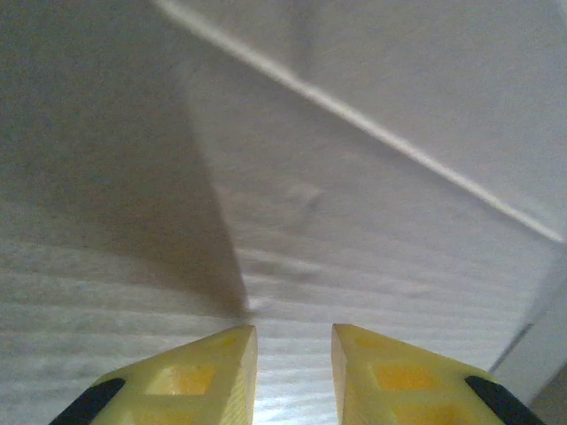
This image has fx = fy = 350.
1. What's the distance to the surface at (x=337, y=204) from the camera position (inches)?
3.5 inches.
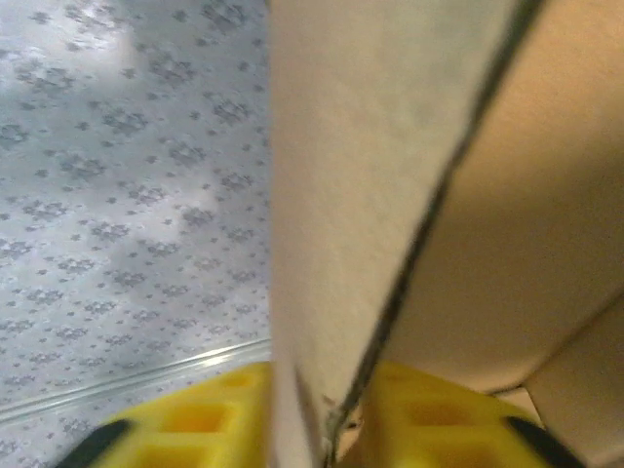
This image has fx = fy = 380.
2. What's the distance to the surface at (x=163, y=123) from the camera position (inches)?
18.8 inches.
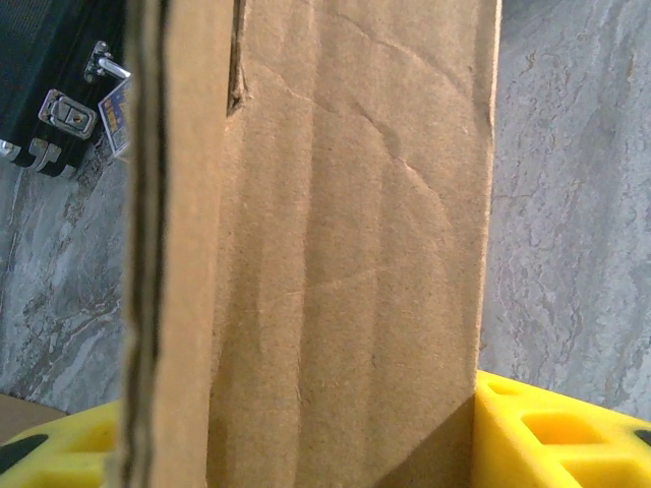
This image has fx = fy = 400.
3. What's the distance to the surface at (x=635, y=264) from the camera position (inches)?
7.3 inches.
